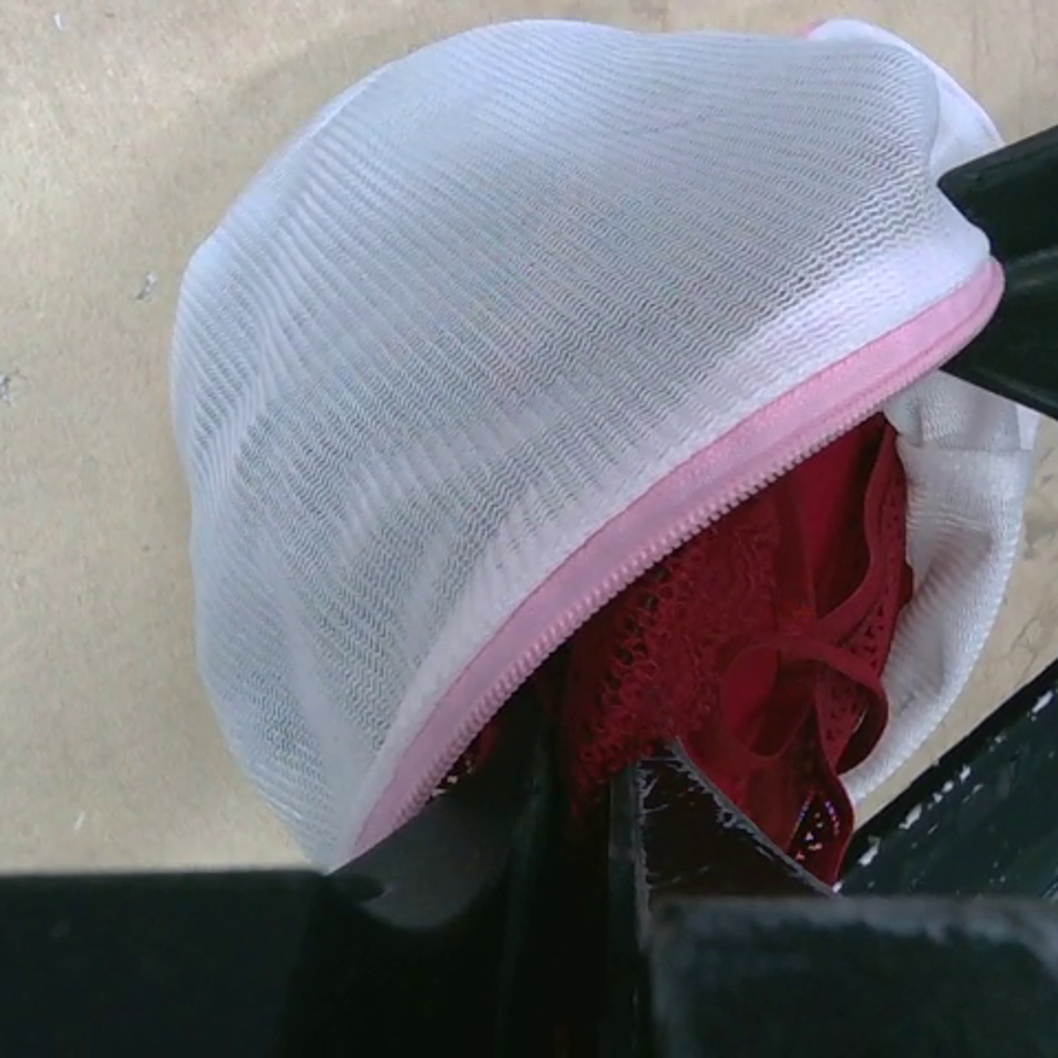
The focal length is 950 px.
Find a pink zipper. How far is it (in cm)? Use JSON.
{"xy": [810, 417], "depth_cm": 9.8}
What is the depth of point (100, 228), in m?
0.212
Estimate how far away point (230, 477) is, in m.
0.146
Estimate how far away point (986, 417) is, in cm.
16.5
